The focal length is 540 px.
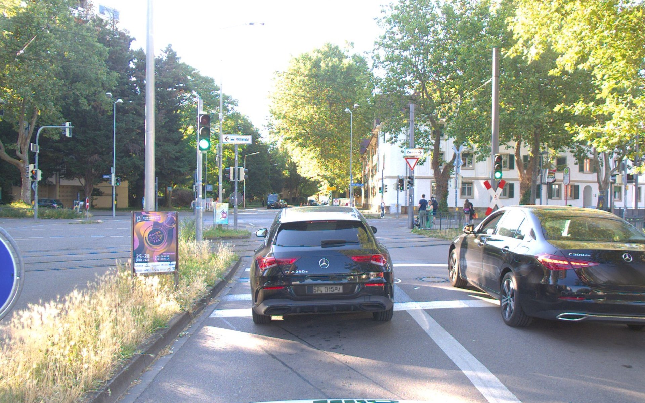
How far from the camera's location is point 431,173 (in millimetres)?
58012

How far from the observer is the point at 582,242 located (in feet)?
19.5

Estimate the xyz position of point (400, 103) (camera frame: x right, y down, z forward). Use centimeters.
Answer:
(600, -745, 4467)

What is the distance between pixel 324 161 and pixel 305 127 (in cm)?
550

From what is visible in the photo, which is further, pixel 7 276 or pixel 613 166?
pixel 613 166

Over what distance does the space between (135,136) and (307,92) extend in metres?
20.1

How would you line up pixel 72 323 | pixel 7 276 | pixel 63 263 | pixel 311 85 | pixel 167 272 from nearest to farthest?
1. pixel 7 276
2. pixel 72 323
3. pixel 167 272
4. pixel 63 263
5. pixel 311 85

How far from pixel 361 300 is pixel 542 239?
2350 mm

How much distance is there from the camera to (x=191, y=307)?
23.3 feet

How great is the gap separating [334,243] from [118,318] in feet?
7.56

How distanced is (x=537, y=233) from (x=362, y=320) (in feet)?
7.58

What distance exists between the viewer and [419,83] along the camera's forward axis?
156ft

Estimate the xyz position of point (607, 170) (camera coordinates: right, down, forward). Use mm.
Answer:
(26293, -2534, 51065)

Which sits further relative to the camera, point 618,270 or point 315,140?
point 315,140

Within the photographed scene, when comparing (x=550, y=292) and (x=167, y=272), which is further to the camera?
(x=167, y=272)

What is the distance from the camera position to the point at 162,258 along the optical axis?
7.95 metres

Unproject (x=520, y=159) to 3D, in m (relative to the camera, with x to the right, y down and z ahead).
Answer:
(17.14, -3.27, 48.26)

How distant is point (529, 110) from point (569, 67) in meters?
15.9

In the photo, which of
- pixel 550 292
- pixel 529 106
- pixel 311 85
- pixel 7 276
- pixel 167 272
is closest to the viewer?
pixel 7 276

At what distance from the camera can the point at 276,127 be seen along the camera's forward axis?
2633 inches

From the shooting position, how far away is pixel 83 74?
139 ft

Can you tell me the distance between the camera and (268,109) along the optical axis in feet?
232

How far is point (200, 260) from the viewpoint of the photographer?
1225 centimetres
